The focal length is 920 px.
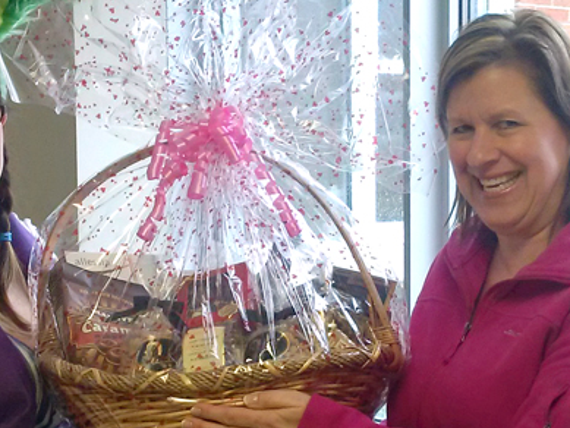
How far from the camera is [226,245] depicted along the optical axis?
4.03ft

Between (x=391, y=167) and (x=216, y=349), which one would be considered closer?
(x=216, y=349)

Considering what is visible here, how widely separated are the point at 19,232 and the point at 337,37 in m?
0.67

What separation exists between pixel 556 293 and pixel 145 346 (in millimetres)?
504

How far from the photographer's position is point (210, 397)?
105cm

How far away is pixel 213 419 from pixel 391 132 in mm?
497

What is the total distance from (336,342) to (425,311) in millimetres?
273

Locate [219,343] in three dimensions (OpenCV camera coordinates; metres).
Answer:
(-0.08, 0.16, 1.10)

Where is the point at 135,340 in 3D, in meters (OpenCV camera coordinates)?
(-0.18, 0.16, 1.12)

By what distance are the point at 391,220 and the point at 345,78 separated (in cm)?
80

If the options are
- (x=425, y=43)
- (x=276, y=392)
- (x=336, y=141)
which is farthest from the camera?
(x=425, y=43)

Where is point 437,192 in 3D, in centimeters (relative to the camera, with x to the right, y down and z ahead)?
(35, -5, 214)

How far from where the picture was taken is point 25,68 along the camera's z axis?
1319 millimetres

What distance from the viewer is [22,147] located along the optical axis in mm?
2512

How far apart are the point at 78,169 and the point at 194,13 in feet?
3.85

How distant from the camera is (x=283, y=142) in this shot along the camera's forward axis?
4.13ft

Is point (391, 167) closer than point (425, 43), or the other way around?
point (391, 167)

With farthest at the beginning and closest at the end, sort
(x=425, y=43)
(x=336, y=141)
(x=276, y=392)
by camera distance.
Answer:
1. (x=425, y=43)
2. (x=336, y=141)
3. (x=276, y=392)

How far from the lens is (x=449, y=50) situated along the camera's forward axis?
1.29 m

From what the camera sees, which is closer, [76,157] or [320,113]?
[320,113]

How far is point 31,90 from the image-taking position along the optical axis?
1.38 m

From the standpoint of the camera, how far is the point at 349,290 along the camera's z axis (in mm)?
1239

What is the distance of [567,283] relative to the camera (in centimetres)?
112
